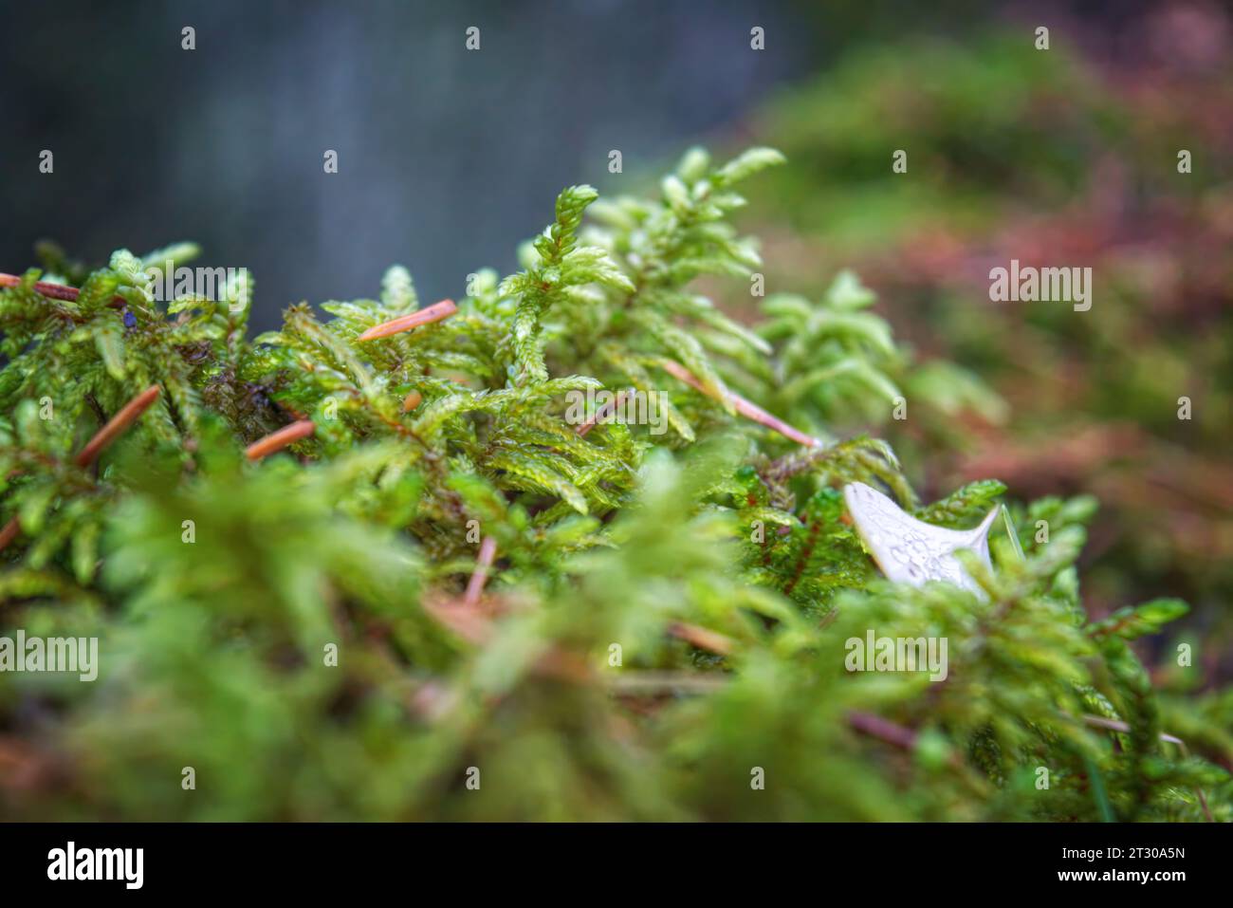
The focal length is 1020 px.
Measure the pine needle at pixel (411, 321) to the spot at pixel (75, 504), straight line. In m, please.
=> Estimated: 0.034 meters.
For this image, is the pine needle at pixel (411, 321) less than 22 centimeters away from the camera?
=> Yes
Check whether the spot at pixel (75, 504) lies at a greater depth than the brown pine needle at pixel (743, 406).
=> No
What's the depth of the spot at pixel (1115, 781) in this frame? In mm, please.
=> It's about 81 millimeters away.
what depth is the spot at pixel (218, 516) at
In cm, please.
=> Around 6.2 centimeters.
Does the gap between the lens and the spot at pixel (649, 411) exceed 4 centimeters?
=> Yes
